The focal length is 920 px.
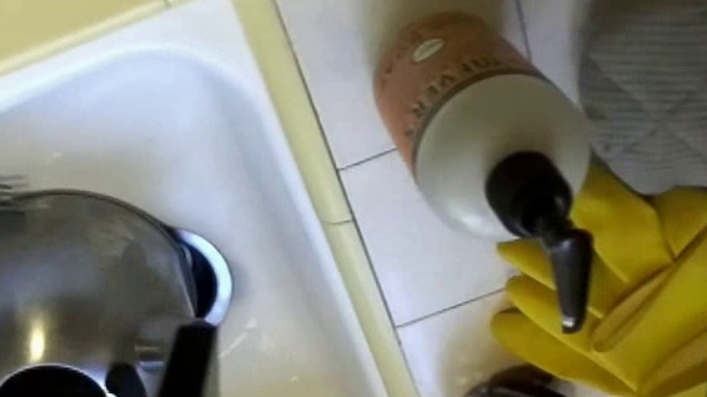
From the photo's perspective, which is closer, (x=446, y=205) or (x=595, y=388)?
(x=446, y=205)

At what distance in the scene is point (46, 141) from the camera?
609 millimetres

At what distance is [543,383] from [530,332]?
0.046m

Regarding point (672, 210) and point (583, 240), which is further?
point (672, 210)

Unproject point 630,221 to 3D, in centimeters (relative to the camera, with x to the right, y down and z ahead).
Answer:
(14.0, 1.3, 48.0)

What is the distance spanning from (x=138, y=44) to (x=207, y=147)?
0.686 feet

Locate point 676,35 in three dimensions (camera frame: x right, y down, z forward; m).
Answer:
(0.143, -0.072, 0.426)

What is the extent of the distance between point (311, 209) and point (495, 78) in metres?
0.168

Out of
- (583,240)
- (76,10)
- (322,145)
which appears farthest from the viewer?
(322,145)

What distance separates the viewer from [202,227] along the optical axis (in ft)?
2.176

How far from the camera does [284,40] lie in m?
0.441

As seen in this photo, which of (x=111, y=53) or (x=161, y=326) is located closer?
(x=111, y=53)

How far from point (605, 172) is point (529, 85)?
0.139m

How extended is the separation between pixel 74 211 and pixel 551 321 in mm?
325

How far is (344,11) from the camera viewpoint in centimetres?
43.9

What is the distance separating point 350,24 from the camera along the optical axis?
44.2cm

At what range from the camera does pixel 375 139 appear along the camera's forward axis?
0.472 meters

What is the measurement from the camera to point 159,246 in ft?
2.083

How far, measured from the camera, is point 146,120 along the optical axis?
24.27 inches

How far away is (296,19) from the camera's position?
1.432 ft

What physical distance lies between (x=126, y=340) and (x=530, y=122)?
1.078 ft

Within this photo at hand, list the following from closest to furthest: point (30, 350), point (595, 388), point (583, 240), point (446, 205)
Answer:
1. point (583, 240)
2. point (446, 205)
3. point (595, 388)
4. point (30, 350)

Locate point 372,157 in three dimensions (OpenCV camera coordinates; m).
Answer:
(0.009, -0.020, 0.476)
